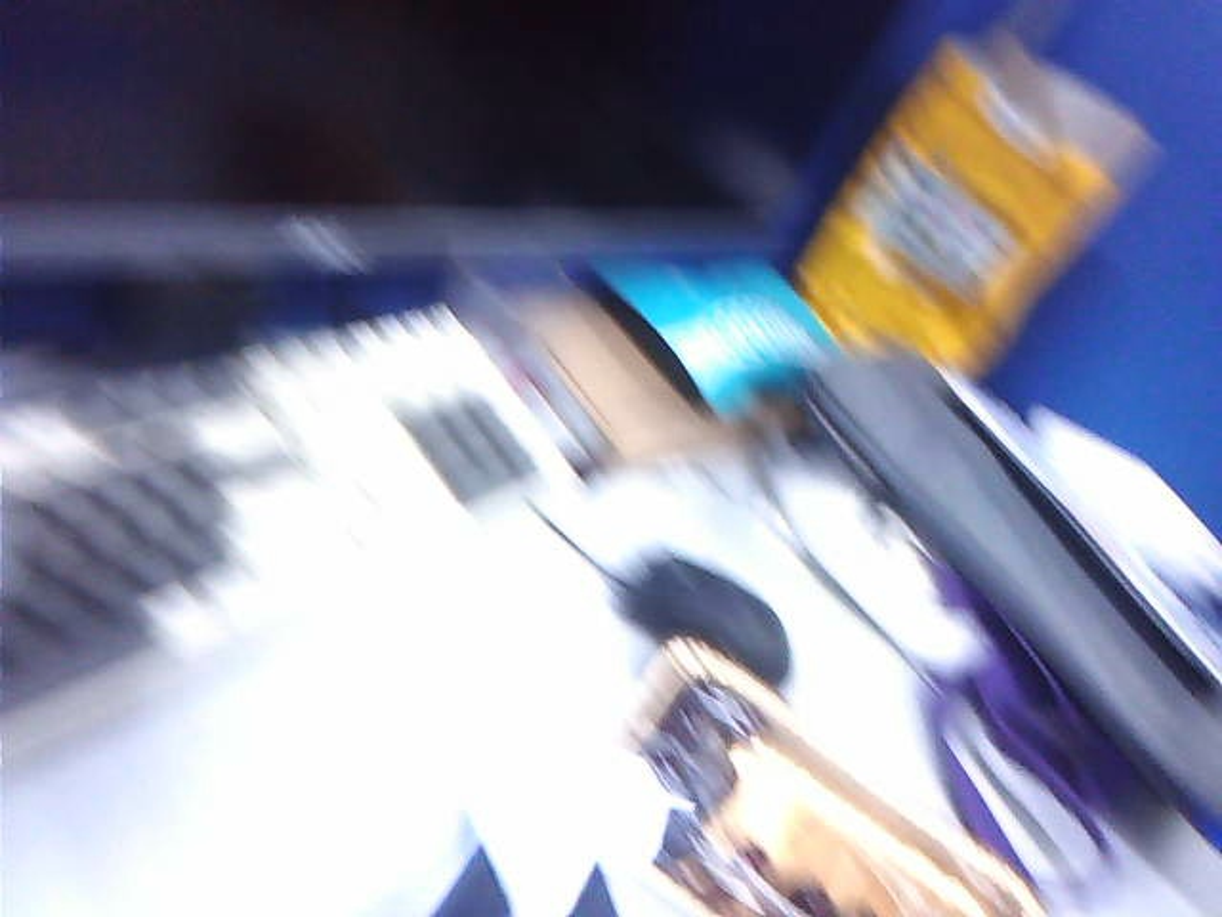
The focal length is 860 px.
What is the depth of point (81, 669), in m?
0.33
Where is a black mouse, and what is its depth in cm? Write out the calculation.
Location: (676, 597)
Edges: (623, 581), (787, 645)
Apparent span = √((787 − 623)² + (645 − 581)²) = 176 px
Physical span ≈ 10.2 cm
Distance from the camera = focal length × physical span ÷ apparent span = 860 × 10.2 ÷ 176 = 49.8 cm
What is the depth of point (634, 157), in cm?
42.1
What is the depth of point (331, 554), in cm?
41.2
